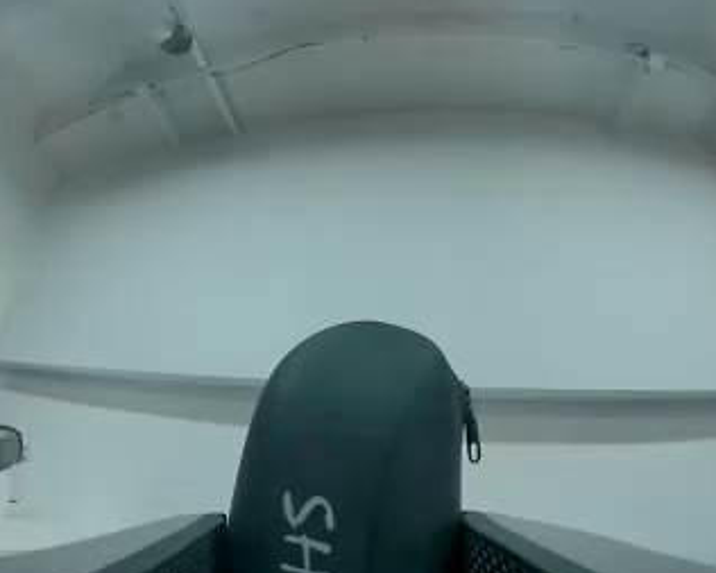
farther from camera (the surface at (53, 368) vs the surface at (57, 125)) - the surface at (57, 125)
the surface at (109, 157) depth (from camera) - 2.26 meters
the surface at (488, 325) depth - 1.23 meters
